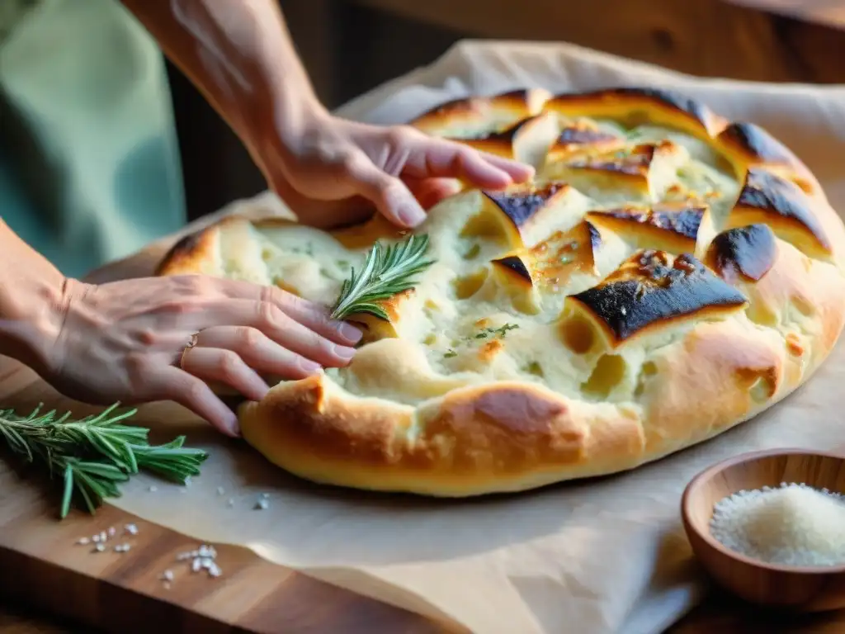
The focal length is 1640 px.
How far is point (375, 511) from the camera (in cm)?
85.6
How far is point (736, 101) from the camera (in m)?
1.216
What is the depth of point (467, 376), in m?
0.879
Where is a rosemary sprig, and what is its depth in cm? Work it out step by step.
Location: (382, 276)
Endpoints: (332, 317), (427, 238)
Size in the image = sqrt((427 - 332)^2 + (317 - 238)^2) = 124 px
True size: about 7.0 cm
Depth = focal length * true size / size in the image = 1640 * 7.0 / 124 = 92.6 cm
